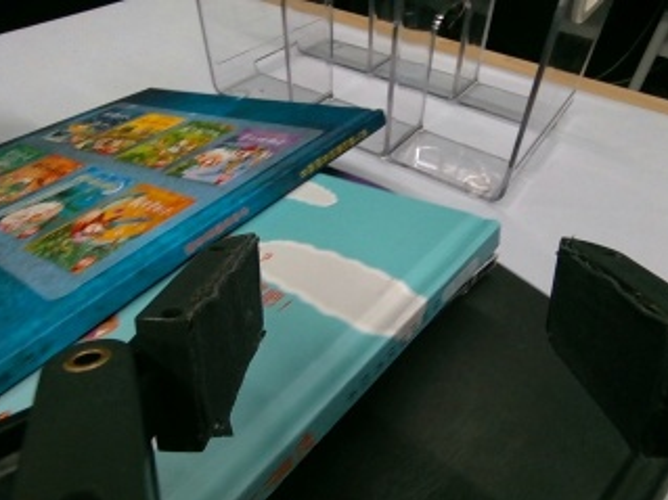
**Quick one: the spot at (310, 65) or the spot at (388, 390), which is farther out from the camera? Tell me briefly.**
I think the spot at (310, 65).

**How far is the spot at (382, 423) away from the spot at (264, 279)? In millimetres, please. Tell me briefly.**
Roughly 58 mm.

**Tell me how much more distant the spot at (5, 88) is than the spot at (97, 178). In millimetres, please. Tell me briefly.**
The spot at (5, 88) is 146 mm farther back.

